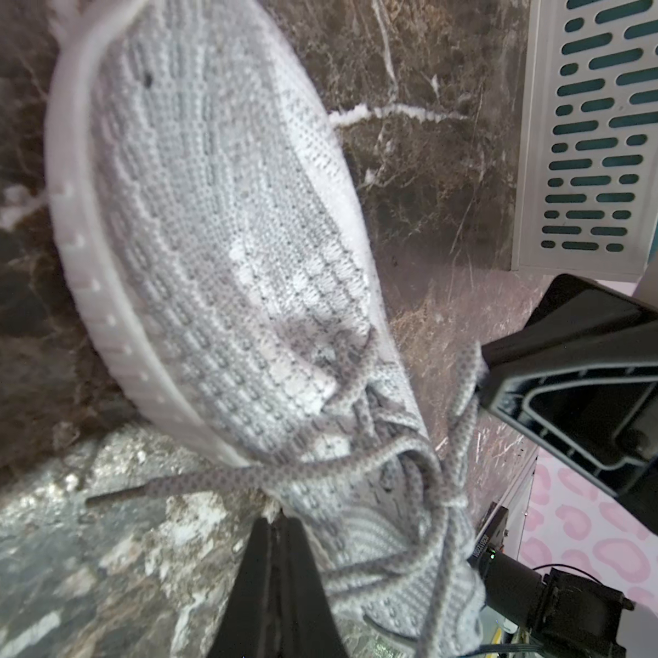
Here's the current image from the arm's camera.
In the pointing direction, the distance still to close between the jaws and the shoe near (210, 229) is 2.1 centimetres.
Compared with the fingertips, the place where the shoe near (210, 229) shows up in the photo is higher.
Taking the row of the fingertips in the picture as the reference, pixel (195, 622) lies below it.
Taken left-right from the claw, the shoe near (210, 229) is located 1.5 centimetres to the left.
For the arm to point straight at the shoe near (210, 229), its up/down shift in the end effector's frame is 6.9 centimetres up.
